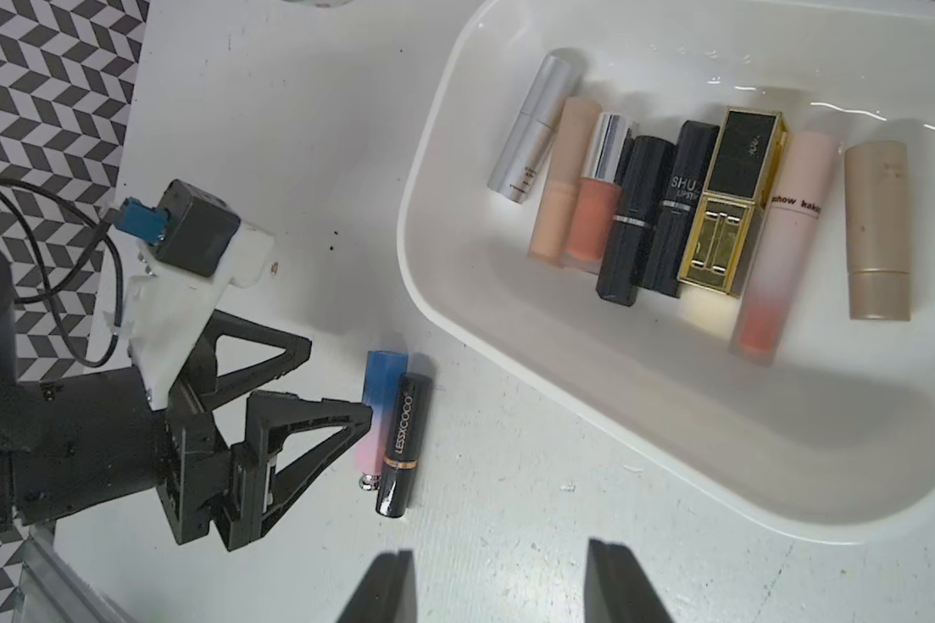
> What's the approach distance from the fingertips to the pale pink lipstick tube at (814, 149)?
Still 6.4 in.
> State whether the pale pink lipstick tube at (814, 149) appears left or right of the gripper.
Going by the photo, right.
